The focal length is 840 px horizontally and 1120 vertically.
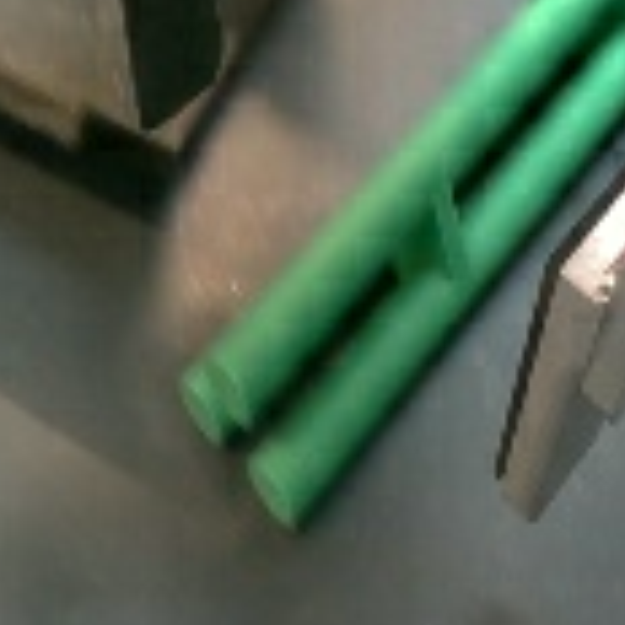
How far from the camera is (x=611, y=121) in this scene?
7.87 inches

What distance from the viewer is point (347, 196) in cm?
20.1

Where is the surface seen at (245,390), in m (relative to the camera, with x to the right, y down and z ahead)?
(-0.012, 0.010, 0.144)

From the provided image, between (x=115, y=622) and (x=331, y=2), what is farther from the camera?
(x=331, y=2)

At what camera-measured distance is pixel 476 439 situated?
17.1cm

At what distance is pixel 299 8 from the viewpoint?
0.764 feet

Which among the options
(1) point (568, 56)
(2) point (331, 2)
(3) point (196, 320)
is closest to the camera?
(3) point (196, 320)

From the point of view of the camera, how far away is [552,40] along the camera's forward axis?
0.601ft

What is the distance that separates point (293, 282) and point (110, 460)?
1.89 inches

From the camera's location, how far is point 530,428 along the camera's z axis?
0.13 m

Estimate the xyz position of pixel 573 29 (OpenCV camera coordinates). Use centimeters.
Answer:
(5.6, -4.6, 18.7)

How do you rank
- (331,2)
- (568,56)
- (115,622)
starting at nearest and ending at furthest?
1. (115,622)
2. (568,56)
3. (331,2)

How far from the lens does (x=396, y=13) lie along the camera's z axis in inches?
9.14

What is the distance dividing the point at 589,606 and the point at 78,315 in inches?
4.51

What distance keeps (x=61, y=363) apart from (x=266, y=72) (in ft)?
0.26

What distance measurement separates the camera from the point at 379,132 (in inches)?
8.33

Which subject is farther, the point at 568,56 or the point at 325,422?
the point at 568,56

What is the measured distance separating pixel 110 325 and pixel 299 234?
0.149ft

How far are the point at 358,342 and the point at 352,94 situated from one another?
0.07m

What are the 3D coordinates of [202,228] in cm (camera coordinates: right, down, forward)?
(-2.6, -1.4, 19.6)

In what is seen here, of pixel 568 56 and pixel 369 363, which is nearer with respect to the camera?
pixel 369 363

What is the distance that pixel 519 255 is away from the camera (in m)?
0.19

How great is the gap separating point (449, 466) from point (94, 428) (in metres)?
0.07
